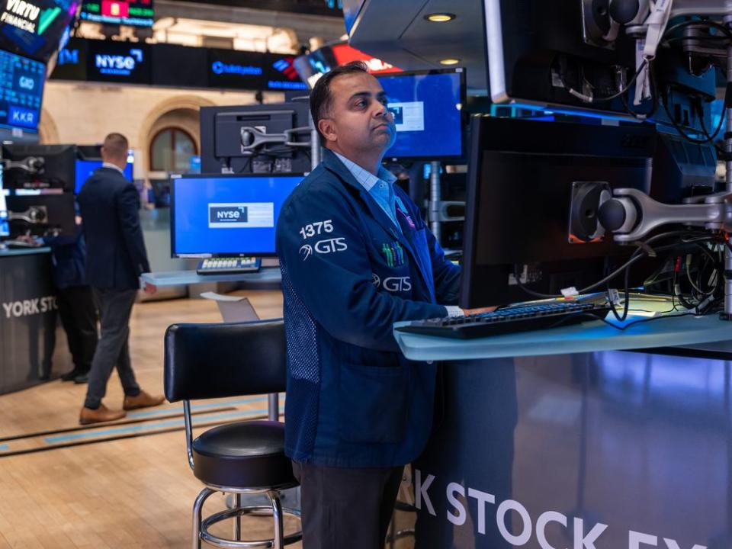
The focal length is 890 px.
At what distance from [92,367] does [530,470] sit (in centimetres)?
353

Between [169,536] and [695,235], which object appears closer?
[695,235]

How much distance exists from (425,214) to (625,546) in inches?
94.1

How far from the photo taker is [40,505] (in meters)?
3.63

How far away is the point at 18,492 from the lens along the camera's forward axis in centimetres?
380

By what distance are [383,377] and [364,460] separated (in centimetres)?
18

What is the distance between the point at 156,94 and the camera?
17.2m

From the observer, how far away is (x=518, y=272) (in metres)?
1.62

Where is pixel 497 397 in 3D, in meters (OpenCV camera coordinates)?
(0.30, 0.28, 2.04)

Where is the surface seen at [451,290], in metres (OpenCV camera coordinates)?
(0.22, 0.04, 2.26)

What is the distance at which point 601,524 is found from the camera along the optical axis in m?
1.87

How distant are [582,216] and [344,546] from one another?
0.88m

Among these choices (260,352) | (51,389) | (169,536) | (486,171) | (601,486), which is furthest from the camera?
(51,389)

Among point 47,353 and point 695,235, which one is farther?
point 47,353

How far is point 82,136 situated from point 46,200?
33.7 ft

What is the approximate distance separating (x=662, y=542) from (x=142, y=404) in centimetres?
402

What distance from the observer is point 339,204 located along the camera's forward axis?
188 cm

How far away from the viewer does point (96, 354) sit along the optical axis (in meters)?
5.00

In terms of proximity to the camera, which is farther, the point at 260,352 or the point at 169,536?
the point at 169,536

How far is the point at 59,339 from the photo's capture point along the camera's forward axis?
6.21 meters

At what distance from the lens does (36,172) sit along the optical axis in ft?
21.3

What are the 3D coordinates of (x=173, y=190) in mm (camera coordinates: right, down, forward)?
(-841, -368, 3869)

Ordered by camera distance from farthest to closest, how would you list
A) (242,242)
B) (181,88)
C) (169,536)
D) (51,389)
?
(181,88)
(51,389)
(242,242)
(169,536)
